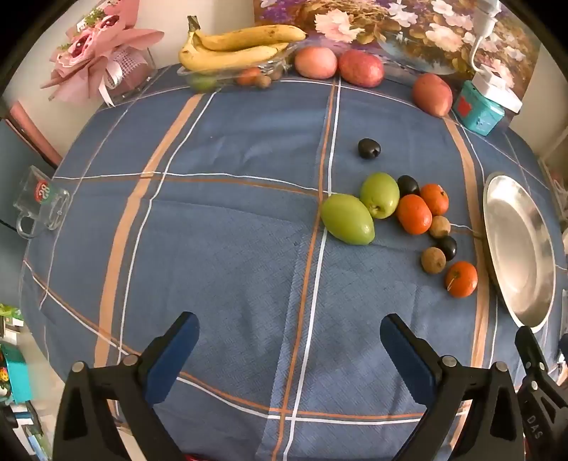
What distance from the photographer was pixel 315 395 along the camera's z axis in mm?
151

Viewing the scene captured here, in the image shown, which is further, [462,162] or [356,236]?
[462,162]

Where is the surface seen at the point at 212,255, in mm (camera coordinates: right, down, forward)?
(-69, 6, 192)

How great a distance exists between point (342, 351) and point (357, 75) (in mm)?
372

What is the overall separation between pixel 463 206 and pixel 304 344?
0.795ft

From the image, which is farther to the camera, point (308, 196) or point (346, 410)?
point (308, 196)

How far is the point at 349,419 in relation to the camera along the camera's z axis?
142mm

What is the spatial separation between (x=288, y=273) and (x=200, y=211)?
0.354 ft

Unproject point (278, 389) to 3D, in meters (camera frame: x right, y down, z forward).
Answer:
(-0.008, 0.117, 0.154)

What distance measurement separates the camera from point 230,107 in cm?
25.6

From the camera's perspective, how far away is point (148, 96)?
0.985 feet

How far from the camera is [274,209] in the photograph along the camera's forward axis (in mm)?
204

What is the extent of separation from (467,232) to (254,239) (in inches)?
9.49

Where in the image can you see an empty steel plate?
(520,248)

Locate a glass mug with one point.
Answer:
[42,202]

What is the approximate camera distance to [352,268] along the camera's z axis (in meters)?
0.18

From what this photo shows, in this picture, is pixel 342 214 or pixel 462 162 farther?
pixel 462 162

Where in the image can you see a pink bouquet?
(103, 46)

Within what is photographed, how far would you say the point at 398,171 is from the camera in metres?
0.21

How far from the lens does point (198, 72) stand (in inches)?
9.05
